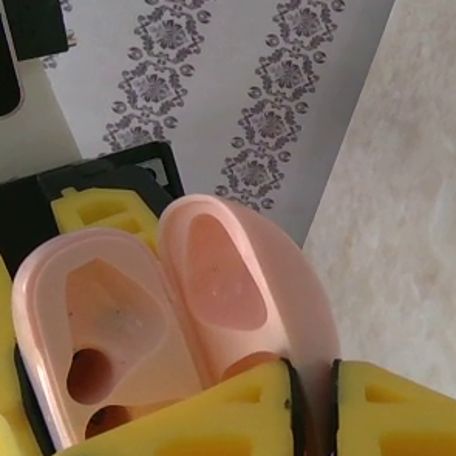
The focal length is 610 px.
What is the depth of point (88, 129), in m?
0.647
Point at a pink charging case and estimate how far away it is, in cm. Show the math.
Position in the image: (124, 331)
Edge pixels: (12, 305), (338, 351)
Apparent span = √((338 − 12)² + (351 − 305)²) = 329 px
Actual span ≈ 5.2 cm
Depth = focal length × actual span / apparent span = 610 × 5.2 / 329 = 9.6 cm
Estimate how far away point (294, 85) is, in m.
0.680
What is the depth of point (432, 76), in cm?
48.3
